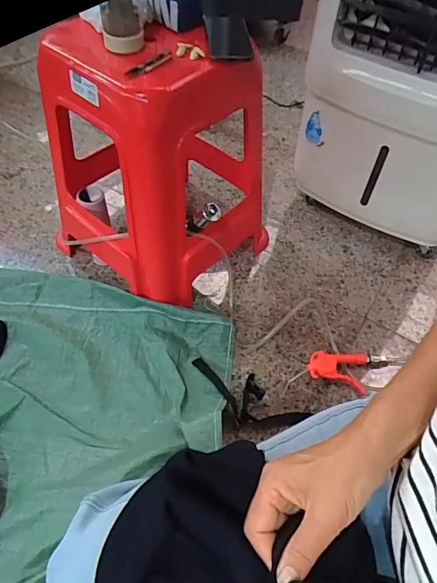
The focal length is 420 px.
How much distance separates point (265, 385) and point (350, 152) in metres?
0.532

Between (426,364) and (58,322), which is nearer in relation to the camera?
(426,364)

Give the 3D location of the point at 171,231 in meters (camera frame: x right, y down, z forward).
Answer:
(-0.094, -0.120, 0.846)

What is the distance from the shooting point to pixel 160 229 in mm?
838

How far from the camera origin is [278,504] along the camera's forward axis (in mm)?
317

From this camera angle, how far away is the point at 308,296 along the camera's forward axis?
40.44 inches

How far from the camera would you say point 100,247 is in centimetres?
88.6

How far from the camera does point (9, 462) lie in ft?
2.503

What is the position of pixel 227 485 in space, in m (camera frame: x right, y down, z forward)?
(0.007, 0.163, 0.352)

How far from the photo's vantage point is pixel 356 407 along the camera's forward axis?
49.4 centimetres

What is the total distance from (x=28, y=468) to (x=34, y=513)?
0.090 m

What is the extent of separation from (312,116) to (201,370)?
0.635m

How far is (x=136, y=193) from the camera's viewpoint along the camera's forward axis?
78.5cm

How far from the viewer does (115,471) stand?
716 millimetres

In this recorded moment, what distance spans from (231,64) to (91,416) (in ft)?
2.216

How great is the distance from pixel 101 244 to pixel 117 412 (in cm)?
34.3

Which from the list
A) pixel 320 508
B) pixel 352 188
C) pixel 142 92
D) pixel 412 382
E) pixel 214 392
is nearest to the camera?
pixel 320 508

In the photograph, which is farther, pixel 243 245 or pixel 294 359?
pixel 243 245

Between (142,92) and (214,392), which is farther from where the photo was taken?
(214,392)

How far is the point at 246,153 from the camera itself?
97.1cm

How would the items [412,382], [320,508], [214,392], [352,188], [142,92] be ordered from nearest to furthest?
1. [320,508]
2. [412,382]
3. [142,92]
4. [214,392]
5. [352,188]

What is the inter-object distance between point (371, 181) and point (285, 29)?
102.0 cm

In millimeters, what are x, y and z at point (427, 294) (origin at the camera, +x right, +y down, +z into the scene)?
(524, 6, 1056)
